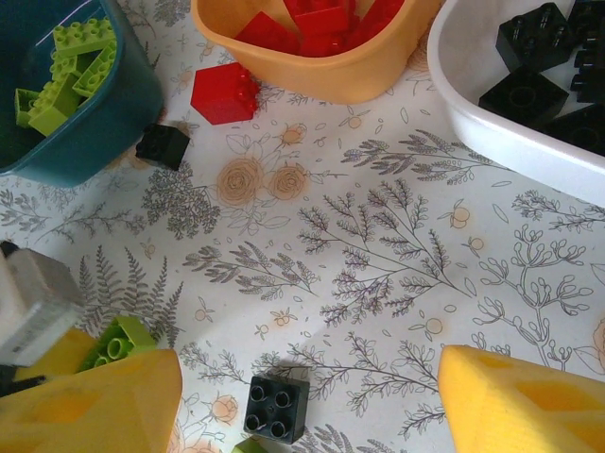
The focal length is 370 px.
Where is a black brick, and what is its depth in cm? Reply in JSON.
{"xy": [277, 408], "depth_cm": 21.4}
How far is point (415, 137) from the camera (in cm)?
24.8
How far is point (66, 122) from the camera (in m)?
0.27
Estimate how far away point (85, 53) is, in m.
0.38
